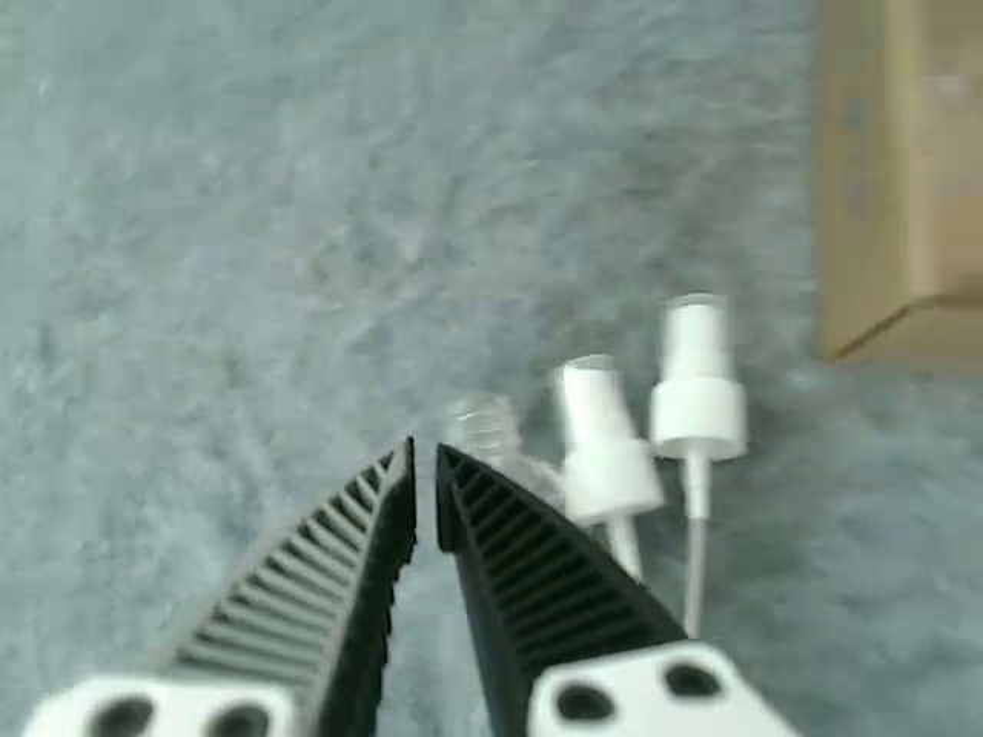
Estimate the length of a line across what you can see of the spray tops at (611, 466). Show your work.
Physical span ≈ 2.2 cm
Edge pixels: (563, 481), (651, 455)
Apparent span = √((651 − 563)² + (481 − 455)²) = 92 px
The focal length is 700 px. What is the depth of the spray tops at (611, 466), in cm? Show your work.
Distance from the camera = focal length × physical span / apparent span = 700 × 2.2 / 92 = 16.7 cm
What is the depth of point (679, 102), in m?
0.192
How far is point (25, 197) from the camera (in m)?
0.199
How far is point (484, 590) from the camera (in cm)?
9.6
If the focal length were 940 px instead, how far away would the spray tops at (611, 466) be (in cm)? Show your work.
Distance from the camera = focal length × physical span / apparent span = 940 × 2.2 / 92 = 22.5 cm
